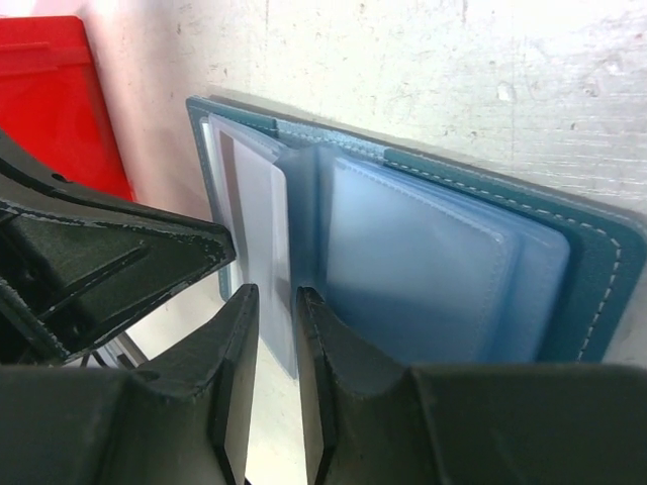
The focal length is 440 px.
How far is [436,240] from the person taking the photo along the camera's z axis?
11.3 centimetres

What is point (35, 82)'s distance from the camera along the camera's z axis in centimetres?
25.0

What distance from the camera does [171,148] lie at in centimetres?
22.5

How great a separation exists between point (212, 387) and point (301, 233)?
8.8 centimetres

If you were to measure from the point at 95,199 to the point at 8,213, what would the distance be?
33 mm

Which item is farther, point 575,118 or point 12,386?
point 575,118

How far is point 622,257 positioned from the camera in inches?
3.29

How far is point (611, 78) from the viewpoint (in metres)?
0.077

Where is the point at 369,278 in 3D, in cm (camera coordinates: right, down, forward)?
(1.4, 1.1, 13.7)

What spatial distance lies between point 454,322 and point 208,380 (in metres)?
0.072

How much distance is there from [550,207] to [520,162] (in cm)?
1.1

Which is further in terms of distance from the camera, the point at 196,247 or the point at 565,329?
the point at 196,247

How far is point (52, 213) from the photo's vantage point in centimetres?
15.5

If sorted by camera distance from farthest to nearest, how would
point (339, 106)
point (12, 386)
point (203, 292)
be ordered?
point (203, 292), point (339, 106), point (12, 386)

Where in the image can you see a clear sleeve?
[256,212]

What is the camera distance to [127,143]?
0.276m

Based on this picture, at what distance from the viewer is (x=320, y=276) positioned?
0.509 ft

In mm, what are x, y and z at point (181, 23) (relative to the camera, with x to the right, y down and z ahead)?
(-59, -91, 177)
